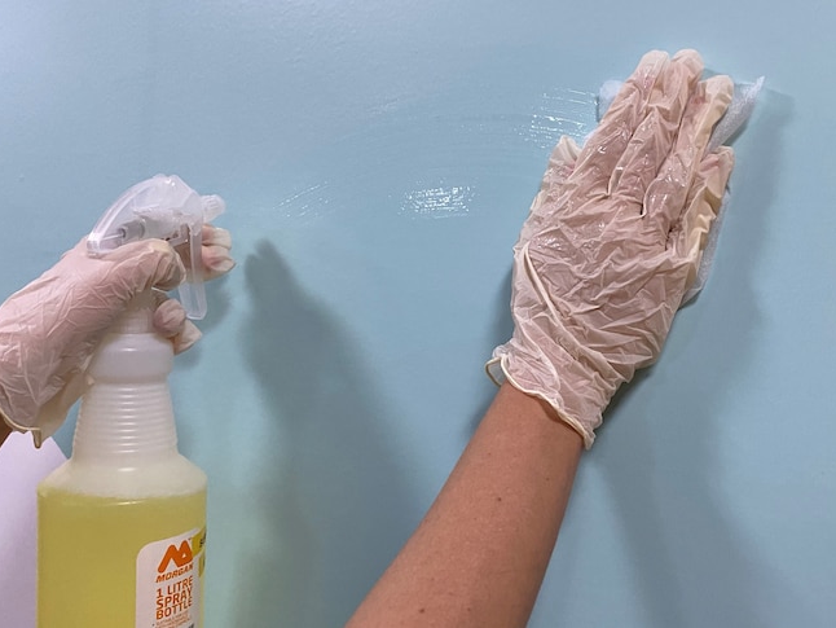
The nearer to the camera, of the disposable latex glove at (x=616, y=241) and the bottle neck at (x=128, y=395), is the bottle neck.
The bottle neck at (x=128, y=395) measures 42 mm across.
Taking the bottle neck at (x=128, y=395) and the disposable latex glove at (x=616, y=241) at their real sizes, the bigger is the disposable latex glove.
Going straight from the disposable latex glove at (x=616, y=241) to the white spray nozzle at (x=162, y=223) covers 255 mm.
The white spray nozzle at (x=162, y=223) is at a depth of 491 mm.
